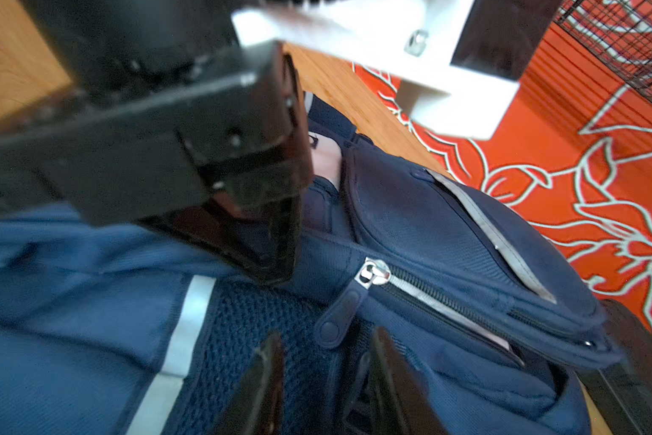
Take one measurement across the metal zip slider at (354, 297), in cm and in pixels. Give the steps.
Physical size ≈ 4.5 cm
Opposite edges: (319, 344), (383, 261)
Apparent size = sqrt((383 - 319)^2 + (344 - 261)^2) = 105 px
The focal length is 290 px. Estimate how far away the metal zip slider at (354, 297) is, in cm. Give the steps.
Distance = focal length * physical size / apparent size = 290 * 4.5 / 105 = 12.4 cm
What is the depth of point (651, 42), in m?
0.38
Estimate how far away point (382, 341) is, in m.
0.08
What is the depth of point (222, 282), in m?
0.14
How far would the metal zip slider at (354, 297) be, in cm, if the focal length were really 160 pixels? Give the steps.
Distance = focal length * physical size / apparent size = 160 * 4.5 / 105 = 6.9 cm
